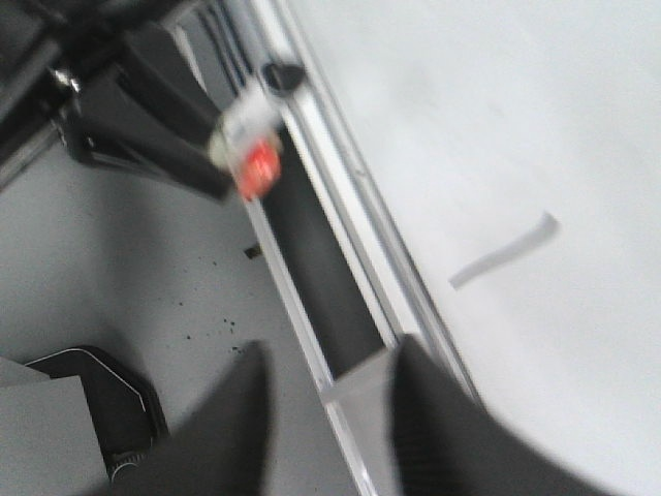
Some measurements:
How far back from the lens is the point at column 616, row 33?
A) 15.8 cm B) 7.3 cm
A)
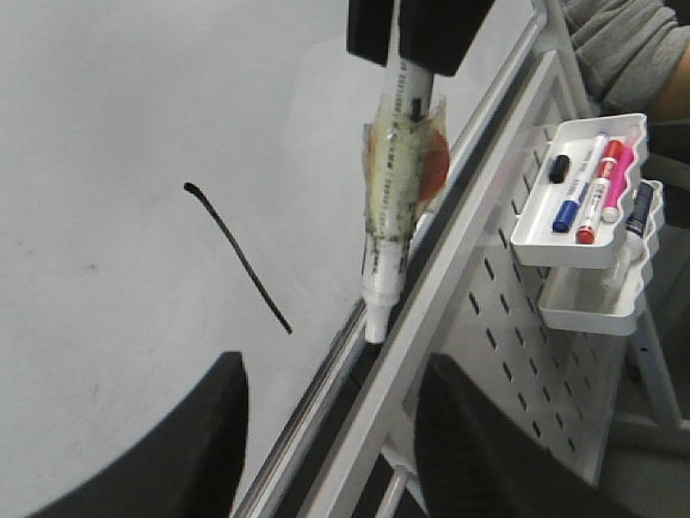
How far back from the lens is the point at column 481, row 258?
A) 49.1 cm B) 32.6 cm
A)
